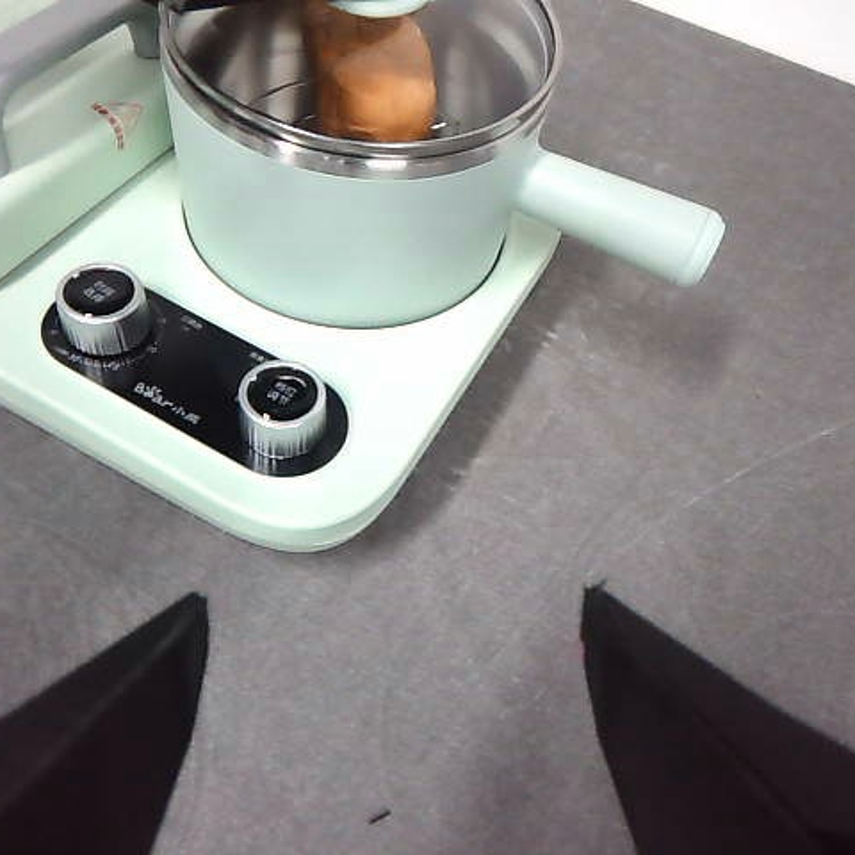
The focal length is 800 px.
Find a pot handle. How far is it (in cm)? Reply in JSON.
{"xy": [661, 232], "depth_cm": 31.2}
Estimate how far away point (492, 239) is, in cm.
34.6
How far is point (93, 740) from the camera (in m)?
0.09
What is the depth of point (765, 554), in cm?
36.9
